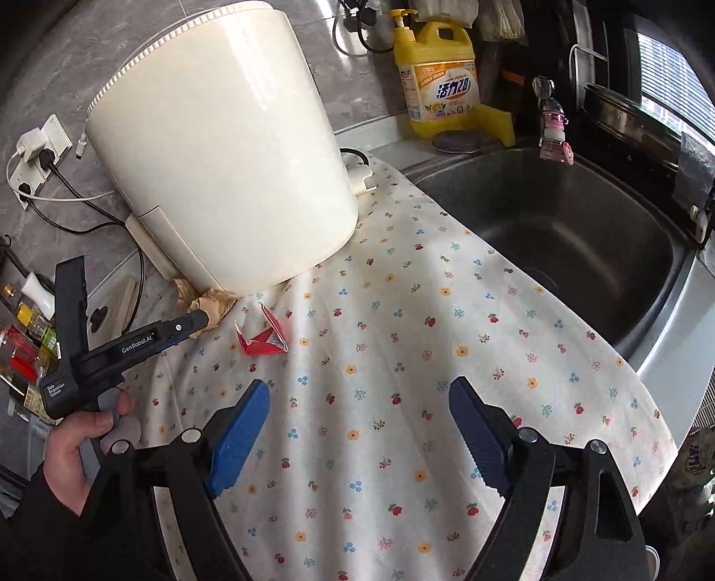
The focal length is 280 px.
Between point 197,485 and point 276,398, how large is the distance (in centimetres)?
14.3

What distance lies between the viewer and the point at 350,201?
25.6 cm

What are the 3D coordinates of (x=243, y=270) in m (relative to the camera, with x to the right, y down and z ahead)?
(-0.104, -0.033, 0.234)

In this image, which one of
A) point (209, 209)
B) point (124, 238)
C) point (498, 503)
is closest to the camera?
point (498, 503)

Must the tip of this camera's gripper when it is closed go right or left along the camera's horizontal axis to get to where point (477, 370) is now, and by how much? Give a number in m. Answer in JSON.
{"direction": "right", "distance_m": 0.071}

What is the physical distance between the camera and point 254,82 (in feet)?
0.422

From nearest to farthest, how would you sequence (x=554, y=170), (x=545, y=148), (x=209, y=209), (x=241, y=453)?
(x=241, y=453) < (x=209, y=209) < (x=545, y=148) < (x=554, y=170)

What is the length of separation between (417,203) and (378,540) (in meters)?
0.289

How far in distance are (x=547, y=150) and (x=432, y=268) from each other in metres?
0.245

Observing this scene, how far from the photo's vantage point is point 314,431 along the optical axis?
17.0 cm

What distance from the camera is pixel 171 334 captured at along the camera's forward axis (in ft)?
0.600

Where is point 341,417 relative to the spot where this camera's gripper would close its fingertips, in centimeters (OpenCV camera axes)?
(-1.1, 3.7, 4.3)

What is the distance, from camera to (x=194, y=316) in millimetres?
221

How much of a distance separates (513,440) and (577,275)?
0.431m

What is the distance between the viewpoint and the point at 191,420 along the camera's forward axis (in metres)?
0.200

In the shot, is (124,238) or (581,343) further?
(124,238)

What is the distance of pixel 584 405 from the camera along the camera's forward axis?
0.119m

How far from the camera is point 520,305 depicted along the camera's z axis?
6.98 inches

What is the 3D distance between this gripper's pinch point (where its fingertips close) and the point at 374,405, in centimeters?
5.3

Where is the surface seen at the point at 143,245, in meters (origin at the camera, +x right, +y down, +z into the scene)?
(-0.265, -0.076, 0.258)

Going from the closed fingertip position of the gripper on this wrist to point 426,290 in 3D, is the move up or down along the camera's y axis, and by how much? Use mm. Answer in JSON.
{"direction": "up", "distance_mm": 48}

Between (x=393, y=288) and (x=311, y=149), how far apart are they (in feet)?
0.427

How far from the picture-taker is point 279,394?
19.3cm

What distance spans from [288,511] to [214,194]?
23.0cm

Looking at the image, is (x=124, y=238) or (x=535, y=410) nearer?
(x=535, y=410)

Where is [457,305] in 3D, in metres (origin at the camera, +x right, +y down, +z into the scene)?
(0.069, 0.000, 0.181)

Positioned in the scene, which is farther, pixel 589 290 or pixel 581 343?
pixel 589 290
